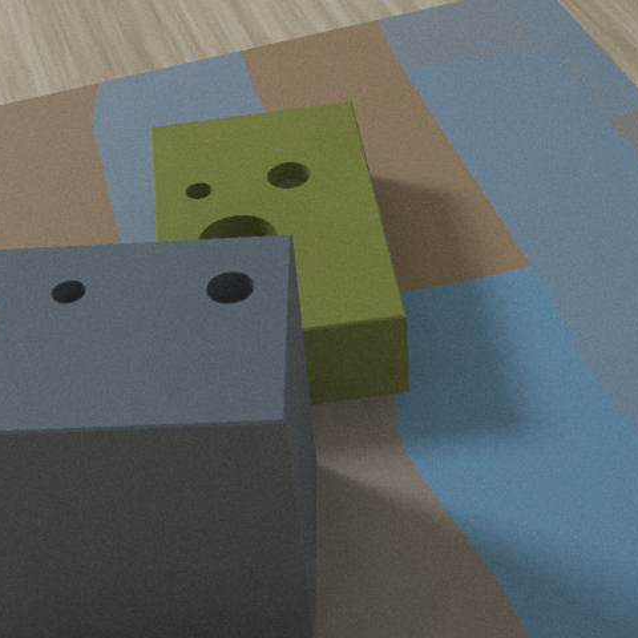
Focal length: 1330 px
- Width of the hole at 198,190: 0.7 centimetres
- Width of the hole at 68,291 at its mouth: 0.7 centimetres
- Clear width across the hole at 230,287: 0.9 centimetres
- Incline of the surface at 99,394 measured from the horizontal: 0°
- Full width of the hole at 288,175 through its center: 1.2 centimetres
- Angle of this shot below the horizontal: 43°
